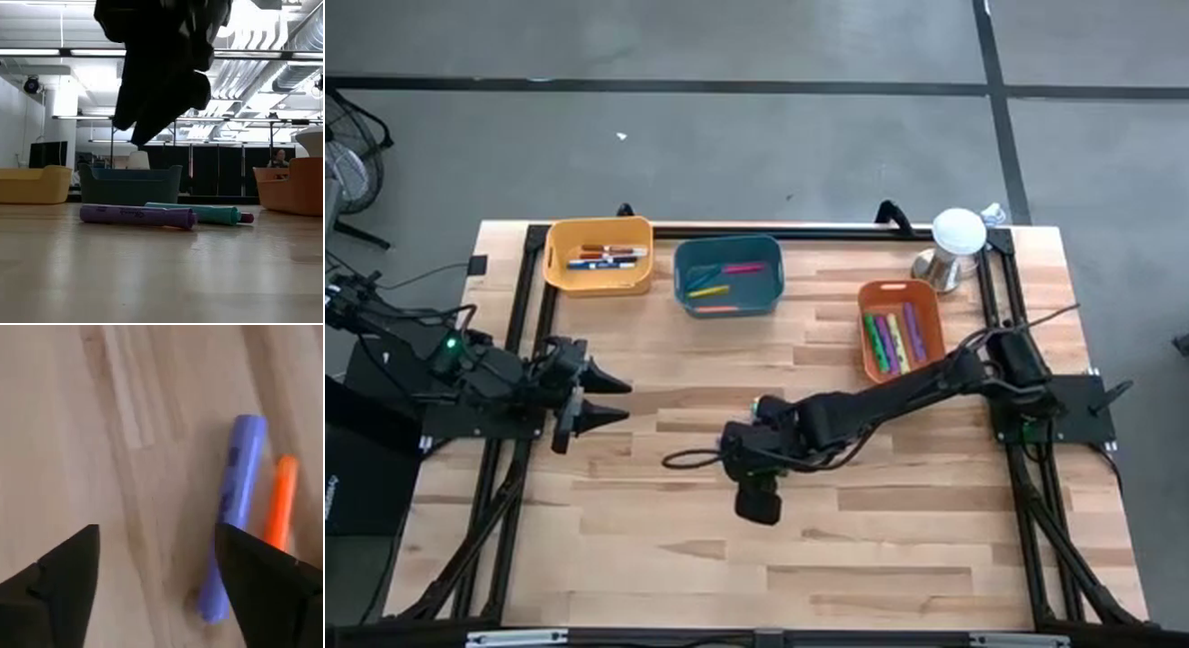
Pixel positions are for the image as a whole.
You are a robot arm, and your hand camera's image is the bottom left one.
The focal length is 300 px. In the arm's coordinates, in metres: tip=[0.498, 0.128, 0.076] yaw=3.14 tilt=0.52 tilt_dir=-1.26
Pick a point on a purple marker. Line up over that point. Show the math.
Purple marker: at (228, 506)
Where the gripper would land: (171, 530)
Gap right in the picture ≈ 0.033 m
Gap up in the picture ≈ 0.014 m
Picture right, in the arm's axes = (cos(yaw), sin(yaw)) = (cos(3.14), sin(3.14)) = (-1.000, 0.002)
Picture up, in the arm's axes = (-sin(yaw), cos(yaw)) = (-0.002, -1.000)
Move = gap right * picture right + gap up * picture up = 0.033 * (-1.000, 0.002) + 0.014 * (-0.002, -1.000) = (-0.033, -0.014) m
Goal = tip + move = (0.498, 0.128) + (-0.033, -0.014) = (0.465, 0.114) m
Distance to move = sqrt((-0.033)^2 + (-0.014)^2) = 0.036 m
Already lined up (within 0.02 m)? 0.036 >= 0.02, so no
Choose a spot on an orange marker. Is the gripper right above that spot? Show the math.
Orange marker: at (278, 503)
Where the gripper would land: (171, 530)
Gap right in the picture ≈ 0.063 m
Gap up in the picture ≈ 0.016 m
Picture right, in the arm's axes = (cos(yaw), sin(yaw)) = (cos(3.14), sin(3.14)) = (-1.000, 0.002)
Picture up, in the arm's axes = (-sin(yaw), cos(yaw)) = (-0.002, -1.000)
Move = gap right * picture right + gap up * picture up = 0.063 * (-1.000, 0.002) + 0.016 * (-0.002, -1.000) = (-0.063, -0.016) m
Goal = tip + move = (0.498, 0.128) + (-0.063, -0.016) = (0.435, 0.112) m
Distance to move = sqrt((-0.063)^2 + (-0.016)^2) = 0.065 m
Lined up (within 0.02 m)? 0.065 >= 0.02, so no
